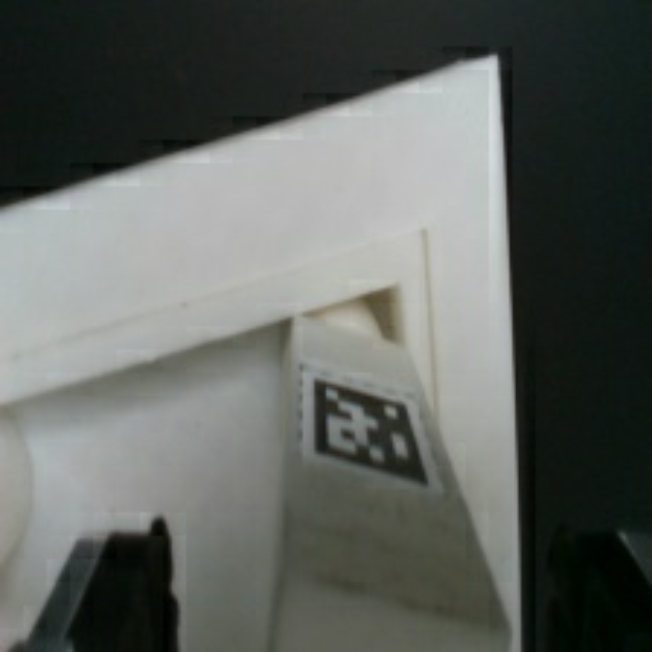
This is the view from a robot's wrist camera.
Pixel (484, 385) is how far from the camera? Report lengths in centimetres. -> I'd say 12.1 centimetres.
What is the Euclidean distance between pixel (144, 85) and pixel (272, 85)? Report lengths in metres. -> My estimate is 0.036 metres.
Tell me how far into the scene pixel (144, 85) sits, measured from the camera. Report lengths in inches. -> The depth is 5.2 inches.
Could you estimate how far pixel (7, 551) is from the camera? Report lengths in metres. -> 0.135 metres from the camera.
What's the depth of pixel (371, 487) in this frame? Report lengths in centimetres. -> About 7.4 centimetres.
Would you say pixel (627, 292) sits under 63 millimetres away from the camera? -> no
